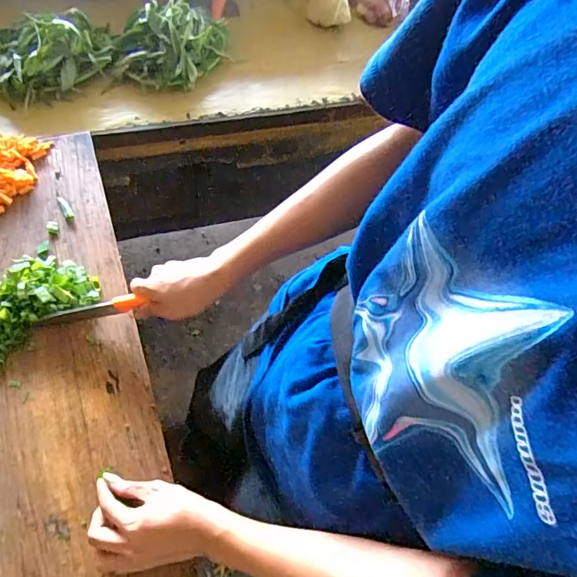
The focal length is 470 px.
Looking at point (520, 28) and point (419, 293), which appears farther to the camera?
point (419, 293)

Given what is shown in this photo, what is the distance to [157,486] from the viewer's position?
0.471 meters

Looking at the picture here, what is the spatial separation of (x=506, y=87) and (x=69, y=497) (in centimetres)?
51.8

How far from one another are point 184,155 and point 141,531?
662 millimetres

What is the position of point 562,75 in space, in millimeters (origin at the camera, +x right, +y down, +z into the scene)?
(97, -78, 186)

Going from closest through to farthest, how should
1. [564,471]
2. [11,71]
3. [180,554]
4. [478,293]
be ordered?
1. [564,471]
2. [478,293]
3. [180,554]
4. [11,71]

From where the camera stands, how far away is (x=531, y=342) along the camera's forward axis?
196 millimetres

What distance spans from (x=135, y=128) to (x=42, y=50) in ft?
0.639

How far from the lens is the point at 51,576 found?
1.449 feet

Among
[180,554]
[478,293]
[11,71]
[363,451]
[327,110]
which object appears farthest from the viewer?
[327,110]

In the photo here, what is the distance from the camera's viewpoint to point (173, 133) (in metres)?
0.793

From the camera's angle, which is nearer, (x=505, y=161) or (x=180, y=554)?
(x=505, y=161)

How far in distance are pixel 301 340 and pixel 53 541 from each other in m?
0.332

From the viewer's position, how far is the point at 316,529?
41.7 cm

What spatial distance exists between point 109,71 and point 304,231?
0.569 meters

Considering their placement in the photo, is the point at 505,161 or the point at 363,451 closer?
the point at 505,161

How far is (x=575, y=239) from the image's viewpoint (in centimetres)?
18.5

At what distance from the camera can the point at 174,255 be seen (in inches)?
59.90

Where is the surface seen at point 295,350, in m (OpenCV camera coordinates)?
(0.002, 0.054, 0.420)

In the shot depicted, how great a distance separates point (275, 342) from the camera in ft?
1.749

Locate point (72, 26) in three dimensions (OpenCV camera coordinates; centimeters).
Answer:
(-37.5, -45.3, 74.6)

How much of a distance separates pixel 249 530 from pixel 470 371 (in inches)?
11.69

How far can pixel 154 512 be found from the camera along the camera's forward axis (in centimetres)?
44.4
